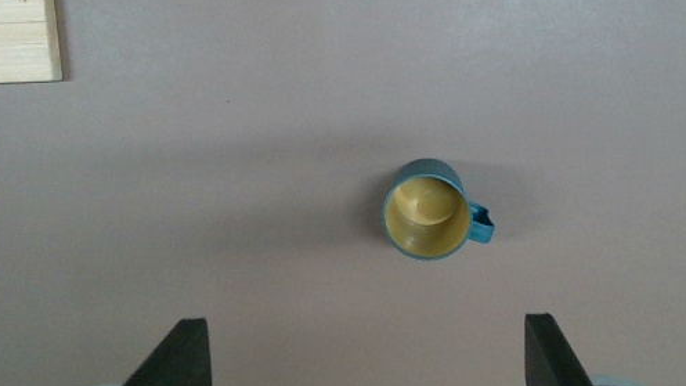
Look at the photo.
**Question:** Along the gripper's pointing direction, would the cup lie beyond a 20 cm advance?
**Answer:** Yes.

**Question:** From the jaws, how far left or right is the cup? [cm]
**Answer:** Right: 3.9 cm.

